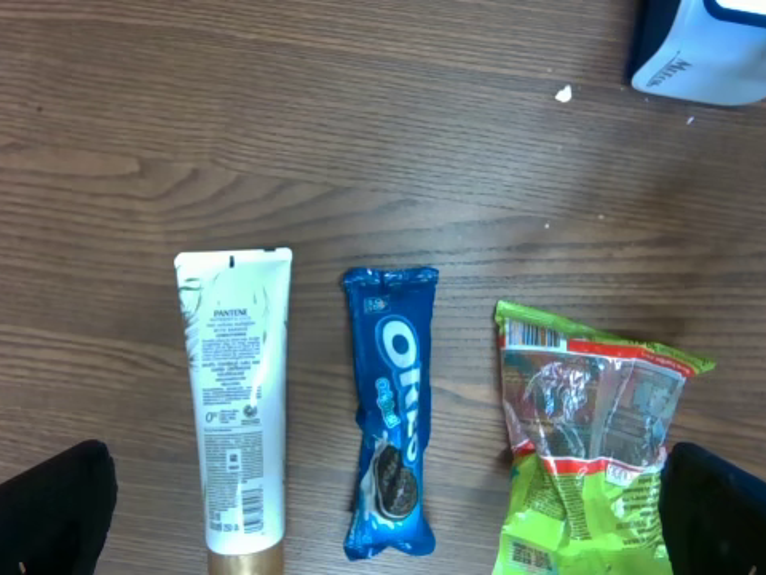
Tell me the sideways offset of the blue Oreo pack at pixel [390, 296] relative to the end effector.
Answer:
Right by 0.007 meters.
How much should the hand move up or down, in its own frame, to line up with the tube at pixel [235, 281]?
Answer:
Down by 0.073 meters.
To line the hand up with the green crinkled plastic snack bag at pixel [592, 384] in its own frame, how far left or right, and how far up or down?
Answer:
Right by 0.134 meters, then down by 0.123 meters.
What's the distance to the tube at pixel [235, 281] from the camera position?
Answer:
Approx. 0.340 meters.
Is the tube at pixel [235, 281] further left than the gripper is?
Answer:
Yes.
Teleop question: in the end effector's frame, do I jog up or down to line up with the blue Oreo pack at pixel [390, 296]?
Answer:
Down.
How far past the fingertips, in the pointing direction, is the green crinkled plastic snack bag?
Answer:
Approx. 0.195 meters.
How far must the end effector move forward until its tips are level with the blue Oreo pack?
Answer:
Approx. 0.222 meters.
